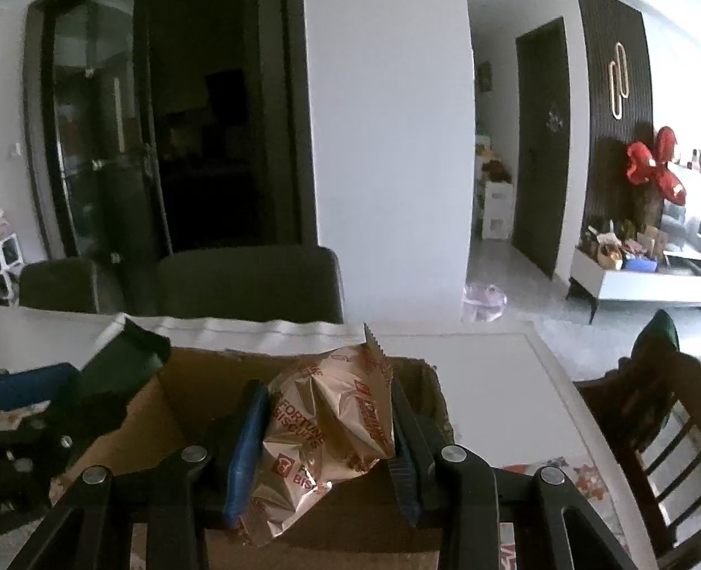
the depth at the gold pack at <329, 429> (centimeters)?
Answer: 10.0cm
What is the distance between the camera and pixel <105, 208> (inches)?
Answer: 55.7in
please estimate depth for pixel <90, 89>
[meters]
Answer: 1.130m
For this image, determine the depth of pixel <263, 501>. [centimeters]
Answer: 8.6cm
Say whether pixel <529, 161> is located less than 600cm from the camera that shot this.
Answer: yes
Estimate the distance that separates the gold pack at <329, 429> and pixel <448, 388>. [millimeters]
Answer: 362mm
